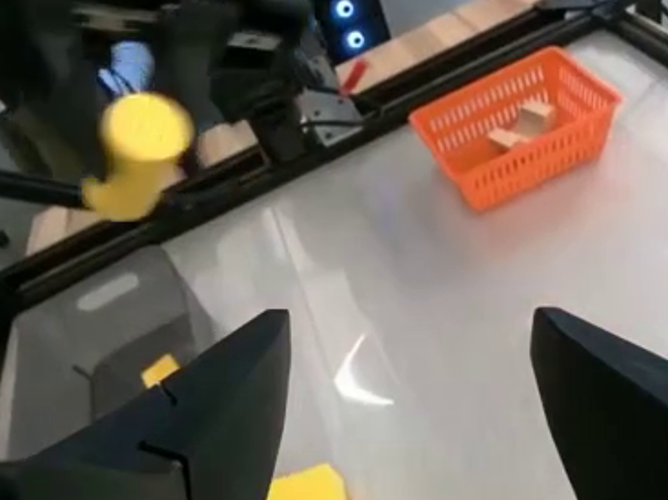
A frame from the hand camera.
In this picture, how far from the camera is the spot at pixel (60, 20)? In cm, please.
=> 22.7 centimeters.
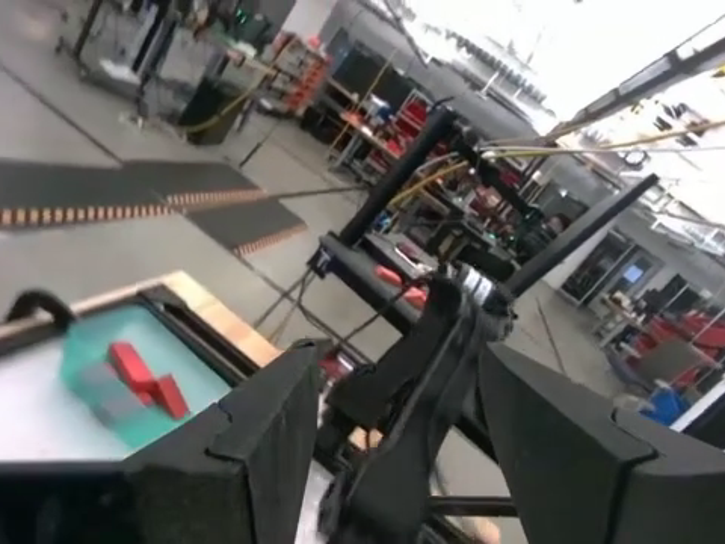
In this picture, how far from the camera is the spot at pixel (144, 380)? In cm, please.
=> 59.8 centimeters.
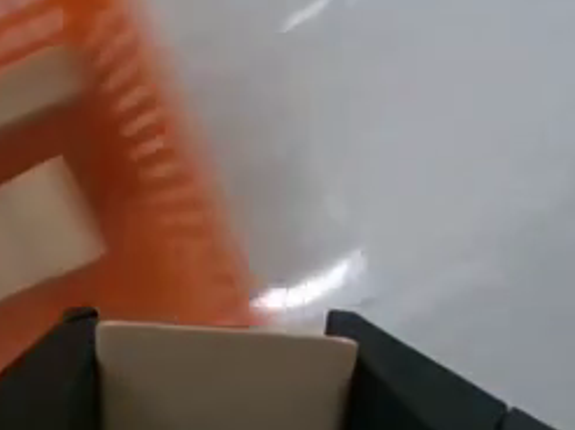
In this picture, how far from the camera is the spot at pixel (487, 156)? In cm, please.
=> 25.4 centimeters.
